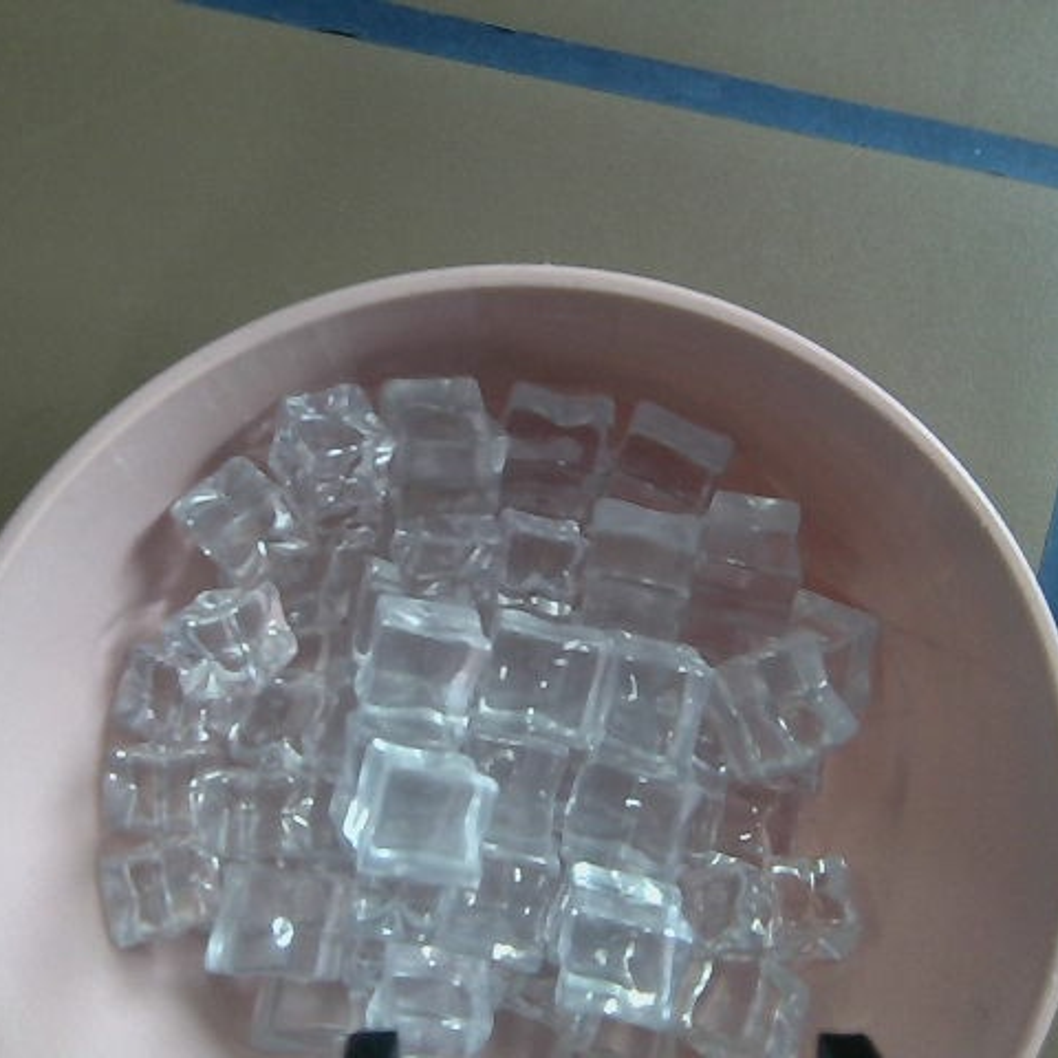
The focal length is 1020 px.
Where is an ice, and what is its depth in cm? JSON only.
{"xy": [159, 882], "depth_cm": 21.7}
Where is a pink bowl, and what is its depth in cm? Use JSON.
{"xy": [953, 805], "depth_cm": 20.8}
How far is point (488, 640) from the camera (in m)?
0.210
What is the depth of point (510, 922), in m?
0.216
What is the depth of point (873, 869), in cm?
22.8
